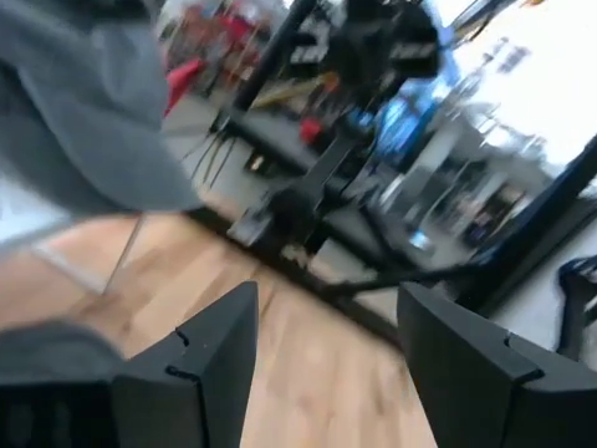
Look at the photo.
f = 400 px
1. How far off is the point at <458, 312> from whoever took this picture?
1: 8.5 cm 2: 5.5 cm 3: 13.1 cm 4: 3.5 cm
1
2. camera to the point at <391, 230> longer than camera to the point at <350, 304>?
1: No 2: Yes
2
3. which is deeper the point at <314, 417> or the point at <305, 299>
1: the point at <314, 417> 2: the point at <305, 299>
2
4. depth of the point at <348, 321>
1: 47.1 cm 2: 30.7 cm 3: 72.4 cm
3
